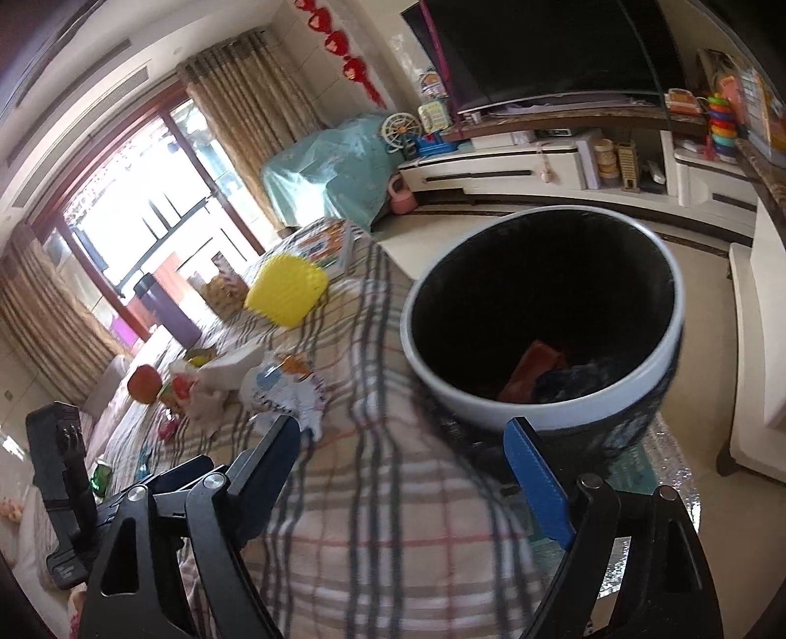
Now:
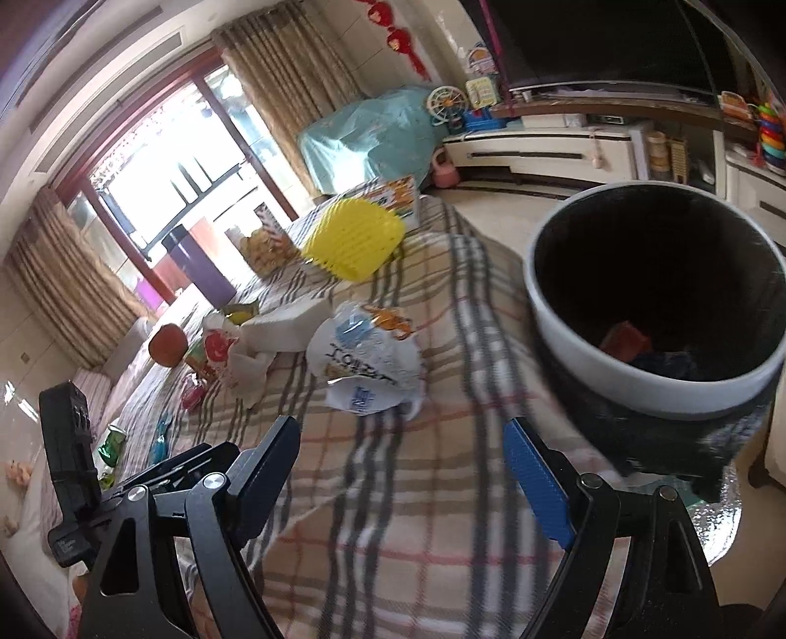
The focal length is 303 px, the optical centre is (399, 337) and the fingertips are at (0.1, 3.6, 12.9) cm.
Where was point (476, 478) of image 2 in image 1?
[355, 482]
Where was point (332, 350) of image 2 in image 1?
[253, 393]
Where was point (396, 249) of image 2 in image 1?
[322, 296]
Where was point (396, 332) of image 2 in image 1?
[297, 375]
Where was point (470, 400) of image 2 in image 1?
[354, 423]
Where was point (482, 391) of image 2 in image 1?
[360, 416]
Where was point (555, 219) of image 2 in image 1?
[446, 259]
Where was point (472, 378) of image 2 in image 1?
[354, 407]
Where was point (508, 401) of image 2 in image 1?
[376, 423]
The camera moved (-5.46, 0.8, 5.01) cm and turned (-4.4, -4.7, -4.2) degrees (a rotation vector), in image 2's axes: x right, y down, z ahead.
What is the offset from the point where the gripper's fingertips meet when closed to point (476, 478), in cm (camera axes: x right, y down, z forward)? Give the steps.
In image 1: (355, 482)
Lens distortion: too large to triangulate
Depth by eye ≈ 12.6 cm
Right of the camera ≈ 3.5 cm
Down from the camera ≈ 6.5 cm
From the fingertips = (right, down, depth) − fingertips = (3.5, 6.5, 12.6) − (0.1, 3.6, 12.9) = (3.4, 2.9, -0.3) cm
If I closed now, would that point be between the fingertips? no
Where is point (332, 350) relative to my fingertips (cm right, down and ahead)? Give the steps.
In image 1: (253, 393)
Lens distortion: too large to triangulate
Depth by eye ≈ 16.9 cm
Right of the camera = (x − centre x) × depth ÷ focal length = (332 − 399) × 16.9 ÷ 303 = -3.7 cm
Down from the camera = (y − centre y) × depth ÷ focal length = (350 − 337) × 16.9 ÷ 303 = 0.7 cm
From the fingertips = (right, down, depth) − fingertips = (-3.7, 0.7, 16.9) − (0.1, 3.6, 12.9) = (-3.8, -2.9, 4.0) cm
If I closed now, would that point be between the fingertips? no
